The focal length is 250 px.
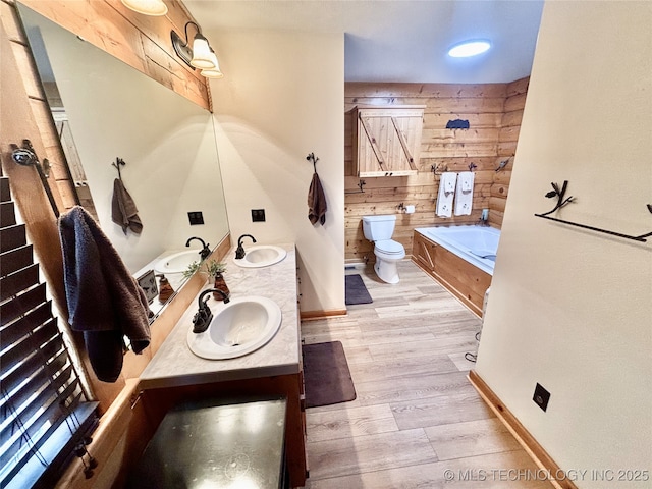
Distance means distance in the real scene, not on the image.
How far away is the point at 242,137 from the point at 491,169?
3.39 m

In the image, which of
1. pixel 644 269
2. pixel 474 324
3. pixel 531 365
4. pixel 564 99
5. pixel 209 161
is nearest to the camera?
pixel 644 269

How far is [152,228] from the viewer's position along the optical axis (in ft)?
3.72

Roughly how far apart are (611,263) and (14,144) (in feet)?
6.04

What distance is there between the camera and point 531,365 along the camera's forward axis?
1.32 m

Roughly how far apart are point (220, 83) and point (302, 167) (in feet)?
2.76

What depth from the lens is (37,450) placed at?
570 mm

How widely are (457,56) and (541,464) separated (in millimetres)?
2983

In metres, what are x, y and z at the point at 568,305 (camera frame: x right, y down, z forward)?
(1.07, 0.27, 1.11)

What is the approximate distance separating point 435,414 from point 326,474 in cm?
75

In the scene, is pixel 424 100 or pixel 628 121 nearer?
pixel 628 121

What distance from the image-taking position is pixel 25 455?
1.79 ft

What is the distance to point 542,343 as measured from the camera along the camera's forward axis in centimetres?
125

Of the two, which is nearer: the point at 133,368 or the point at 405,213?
the point at 133,368

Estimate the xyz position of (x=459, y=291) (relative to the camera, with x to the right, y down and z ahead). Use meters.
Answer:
(1.50, 0.53, 2.81)

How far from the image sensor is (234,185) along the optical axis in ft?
6.97

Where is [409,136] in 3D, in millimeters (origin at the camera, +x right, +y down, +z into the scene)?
(977, -1277, 2959)

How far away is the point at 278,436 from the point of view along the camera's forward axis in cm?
78

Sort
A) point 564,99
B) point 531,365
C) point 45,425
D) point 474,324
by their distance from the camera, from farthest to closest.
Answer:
point 474,324 > point 531,365 > point 564,99 > point 45,425

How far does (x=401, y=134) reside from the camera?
2.95m

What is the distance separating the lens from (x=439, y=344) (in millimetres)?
2141

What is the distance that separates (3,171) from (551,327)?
1.96 meters
